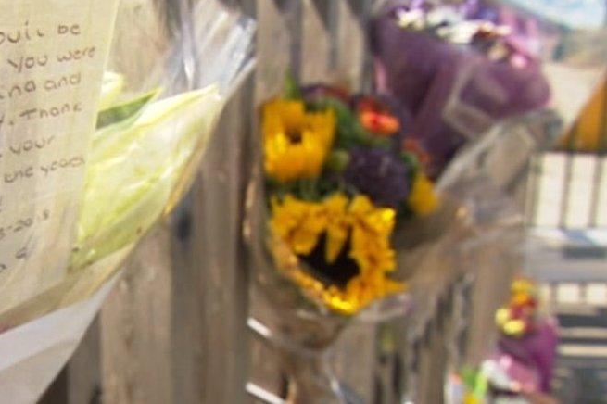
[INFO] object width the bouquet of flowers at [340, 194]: 0.22 meters
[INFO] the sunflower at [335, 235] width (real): 0.14 meters
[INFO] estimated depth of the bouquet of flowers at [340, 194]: 1.36 meters
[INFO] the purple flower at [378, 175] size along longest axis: 0.07 meters
